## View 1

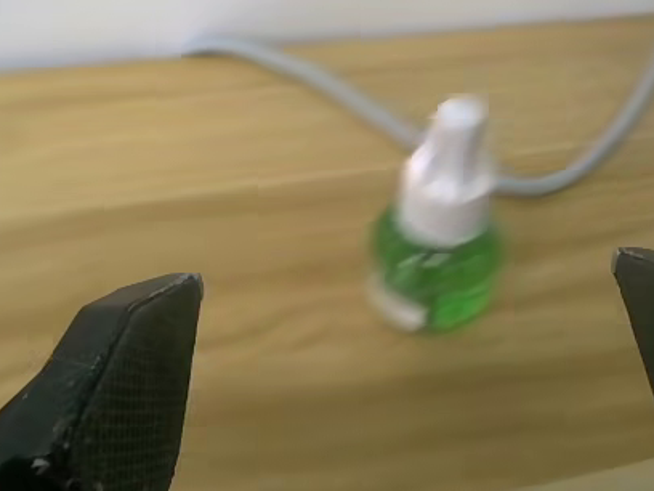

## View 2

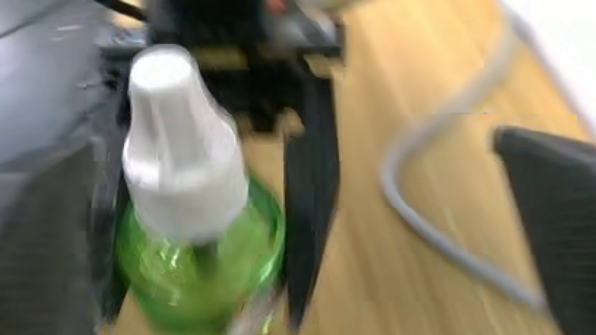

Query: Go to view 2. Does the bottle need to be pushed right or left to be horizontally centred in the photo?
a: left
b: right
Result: b
